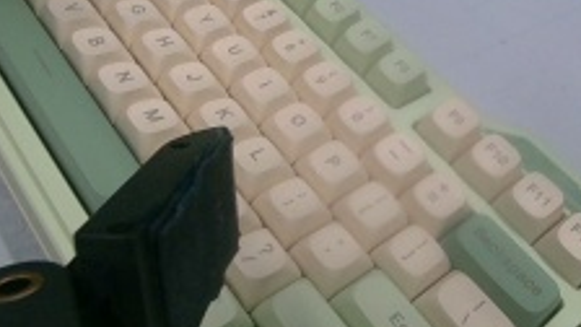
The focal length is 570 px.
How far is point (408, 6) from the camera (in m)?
0.30
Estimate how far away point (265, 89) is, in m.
0.19
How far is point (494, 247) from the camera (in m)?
0.17
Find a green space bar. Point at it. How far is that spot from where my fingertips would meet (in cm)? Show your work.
Where the fingertips would meet: at (419, 191), depth ≈ 11.2 cm
Green space bar: at (94, 159), depth ≈ 15.7 cm
Forward = object depth − fingertip depth = 15.7 − 11.2 = 4.5 cm
Right of the fingertips ≈ -8.7 cm
Down from the fingertips ≈ -0.5 cm
Straight-line distance = √(forward² + right² + down²) = √(4.5² + (-8.7)² + (-0.5)²) = 9.8 cm
